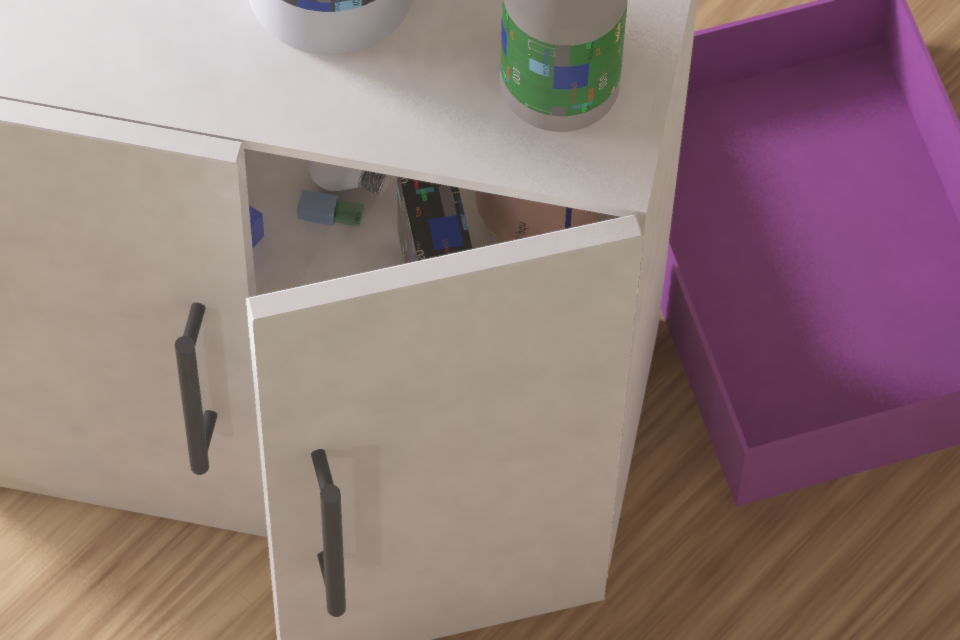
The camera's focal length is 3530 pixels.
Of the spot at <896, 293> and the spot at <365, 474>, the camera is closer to the spot at <365, 474>.
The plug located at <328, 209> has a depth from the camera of 2.0 metres.
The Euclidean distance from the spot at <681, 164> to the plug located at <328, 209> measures 0.4 metres.
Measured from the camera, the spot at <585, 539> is 2.1 metres away.
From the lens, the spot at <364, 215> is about 2.0 metres away.
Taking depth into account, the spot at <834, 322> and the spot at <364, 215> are 0.4 metres apart.
